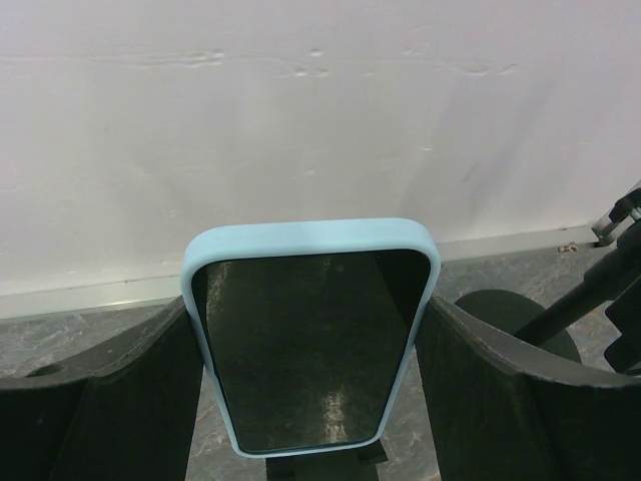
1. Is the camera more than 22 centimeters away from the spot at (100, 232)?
Yes
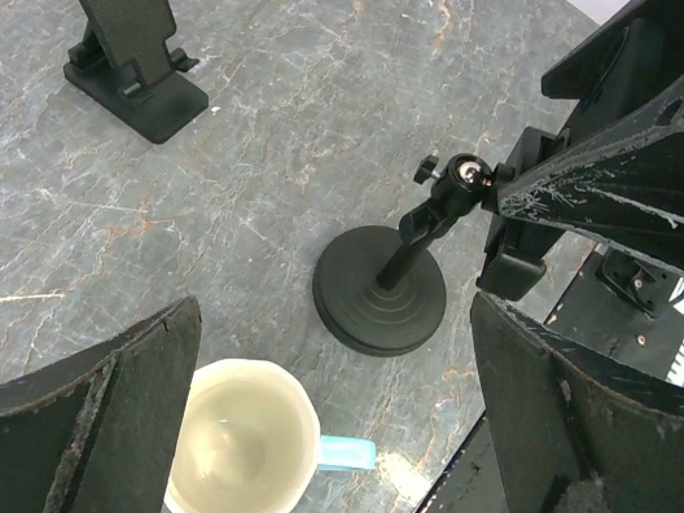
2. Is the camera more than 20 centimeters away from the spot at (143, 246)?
Yes
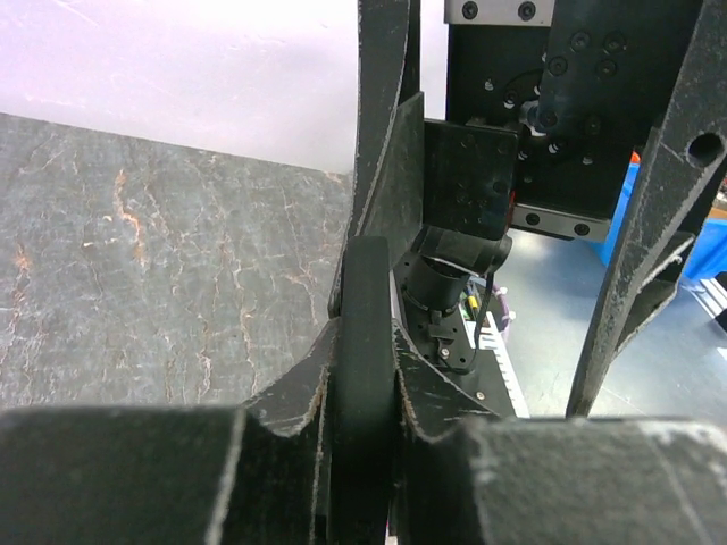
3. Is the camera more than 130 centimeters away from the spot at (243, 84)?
No
